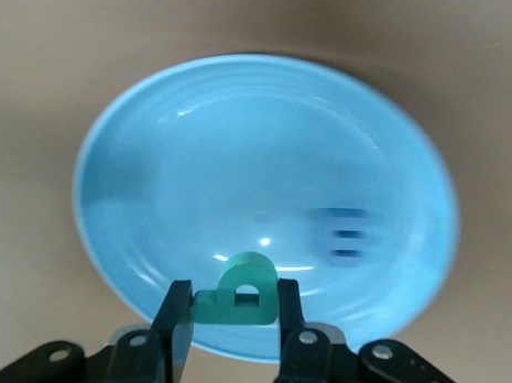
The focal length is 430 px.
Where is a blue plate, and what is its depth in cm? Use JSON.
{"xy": [191, 160], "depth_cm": 22.7}
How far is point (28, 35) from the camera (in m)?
0.21
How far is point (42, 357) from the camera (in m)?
0.11
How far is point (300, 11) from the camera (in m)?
0.19
